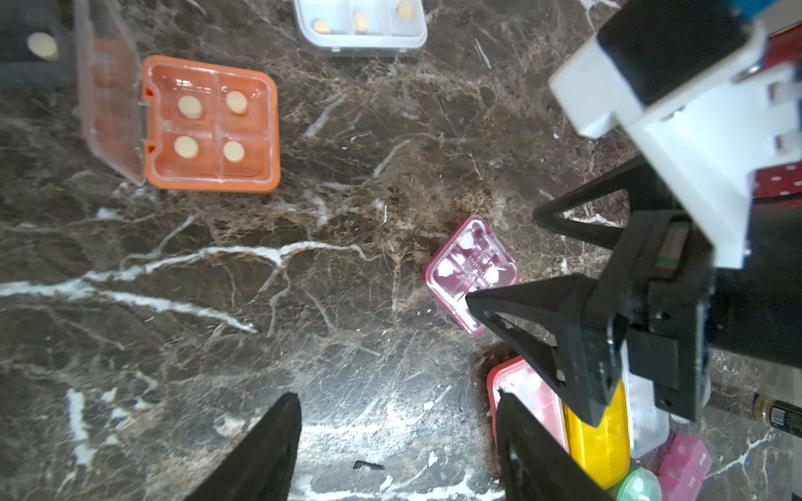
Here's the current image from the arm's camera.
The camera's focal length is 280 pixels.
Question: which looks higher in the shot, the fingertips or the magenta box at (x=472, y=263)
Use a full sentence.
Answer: The magenta box at (x=472, y=263) is higher in the shot.

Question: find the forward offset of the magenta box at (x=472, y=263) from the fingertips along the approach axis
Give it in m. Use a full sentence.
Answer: Along the gripper's pointing direction, the magenta box at (x=472, y=263) lies ahead of the fingertips by 0.137 metres.

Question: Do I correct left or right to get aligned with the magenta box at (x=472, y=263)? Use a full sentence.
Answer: Compared with the jaws, the magenta box at (x=472, y=263) is off to the right.

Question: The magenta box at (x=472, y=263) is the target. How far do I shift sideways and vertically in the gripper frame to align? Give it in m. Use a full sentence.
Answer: To center the magenta box at (x=472, y=263) on the tool axis, the gripper moves 0.061 metres right and 0.024 metres down.

